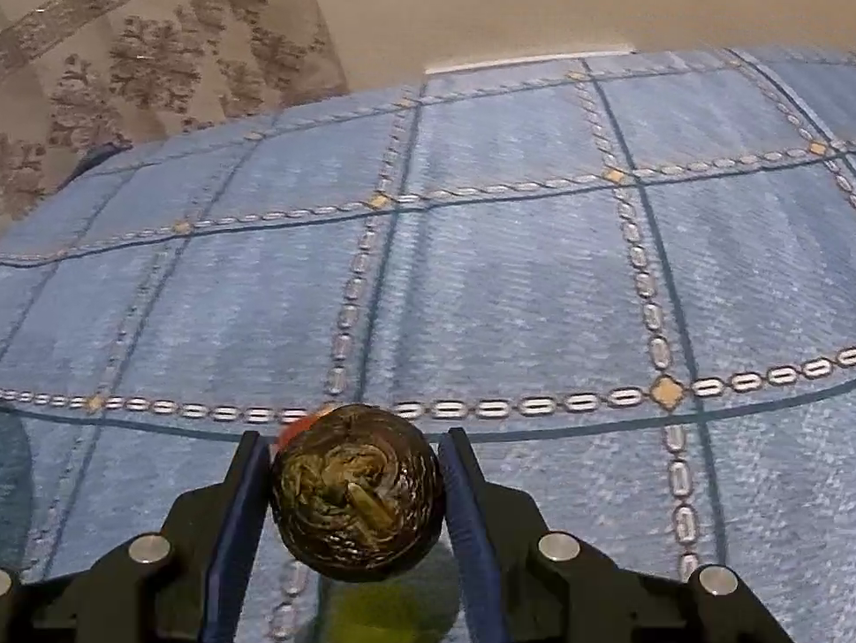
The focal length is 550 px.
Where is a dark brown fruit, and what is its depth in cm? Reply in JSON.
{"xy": [356, 486], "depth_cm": 10.4}
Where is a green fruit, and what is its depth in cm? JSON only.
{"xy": [381, 634], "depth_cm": 12.3}
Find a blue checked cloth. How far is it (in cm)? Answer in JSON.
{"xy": [748, 310], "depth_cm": 16.7}
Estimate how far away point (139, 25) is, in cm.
55.8
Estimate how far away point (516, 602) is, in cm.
7.0
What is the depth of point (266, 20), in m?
0.903
